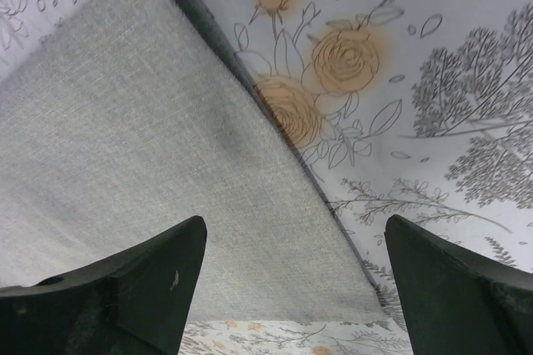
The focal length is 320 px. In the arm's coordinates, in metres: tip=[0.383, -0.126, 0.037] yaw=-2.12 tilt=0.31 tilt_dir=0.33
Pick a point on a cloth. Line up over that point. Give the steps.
Cloth: pixel (131, 143)
Going straight down, the gripper lands at: (309, 180)
Error right in the picture ≈ -0.110 m
Error up in the picture ≈ 0.007 m
Picture right, in the arm's axes = (cos(yaw), sin(yaw)) = (cos(-2.12), sin(-2.12)) = (-0.522, -0.853)
Picture up, in the arm's axes = (-sin(yaw), cos(yaw)) = (0.853, -0.522)
Move = error right * picture right + error up * picture up = -0.110 * (-0.522, -0.853) + 0.007 * (0.853, -0.522) = (0.063, 0.090) m
Target = tip + move = (0.383, -0.126) + (0.063, 0.090) = (0.446, -0.036) m
Distance to move = sqrt(0.063^2 + 0.090^2) = 0.110 m
Lined up already (within 0.02 m)? 0.110 >= 0.02, so no
